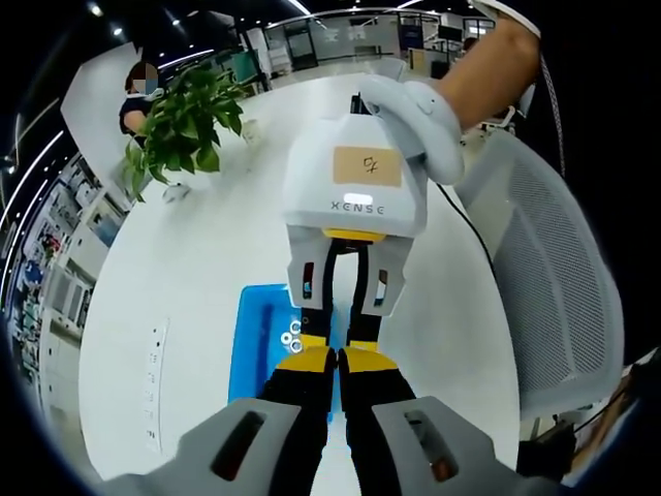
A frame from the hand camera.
Q: Which would the camera see as farther away: pixel (269, 205) or pixel (402, 221)? Reply in plain English.
A: Farther: pixel (269, 205)
Q: what's the real distance pixel (402, 221) to pixel (432, 384)
Measure in millimeters. Reply in plain English.
A: The distance is about 234 mm.
Q: which is nearer, pixel (188, 339) or pixel (460, 389)
Reply in plain English.
A: Should be pixel (460, 389).
